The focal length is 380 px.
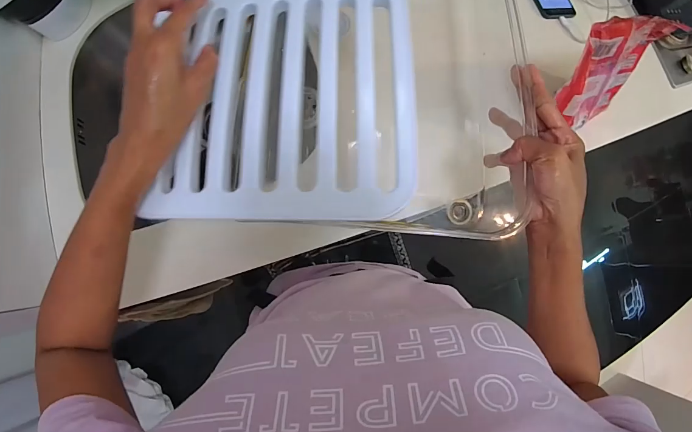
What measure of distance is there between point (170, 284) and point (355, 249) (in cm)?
89.0

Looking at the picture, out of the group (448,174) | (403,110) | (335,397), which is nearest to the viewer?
(335,397)

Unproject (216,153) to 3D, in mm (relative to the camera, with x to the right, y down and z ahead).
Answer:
(-97, -47, 266)

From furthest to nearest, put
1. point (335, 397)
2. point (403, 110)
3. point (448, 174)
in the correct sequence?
point (448, 174), point (403, 110), point (335, 397)

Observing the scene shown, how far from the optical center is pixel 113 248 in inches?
9.64

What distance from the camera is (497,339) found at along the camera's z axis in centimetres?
22.0

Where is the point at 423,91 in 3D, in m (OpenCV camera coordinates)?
(0.102, -0.164, 0.466)

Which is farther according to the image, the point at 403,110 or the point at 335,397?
the point at 403,110

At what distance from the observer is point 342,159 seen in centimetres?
25.7

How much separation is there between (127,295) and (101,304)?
218 mm

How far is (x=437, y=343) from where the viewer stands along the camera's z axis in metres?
0.222

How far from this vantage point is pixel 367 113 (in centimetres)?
26.1

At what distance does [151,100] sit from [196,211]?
8.8cm

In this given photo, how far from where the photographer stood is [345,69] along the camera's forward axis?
0.264m

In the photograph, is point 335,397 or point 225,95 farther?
point 225,95

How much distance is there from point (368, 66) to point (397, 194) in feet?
0.327

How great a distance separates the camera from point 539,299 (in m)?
0.299

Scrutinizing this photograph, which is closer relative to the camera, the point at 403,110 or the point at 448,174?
the point at 403,110

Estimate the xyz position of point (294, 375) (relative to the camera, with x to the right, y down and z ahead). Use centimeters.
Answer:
(-3.0, 9.5, 20.7)

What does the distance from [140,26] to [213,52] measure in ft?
0.231

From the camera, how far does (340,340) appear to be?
0.759 ft

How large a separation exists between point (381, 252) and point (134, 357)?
1049mm

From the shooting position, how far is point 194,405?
0.191 meters
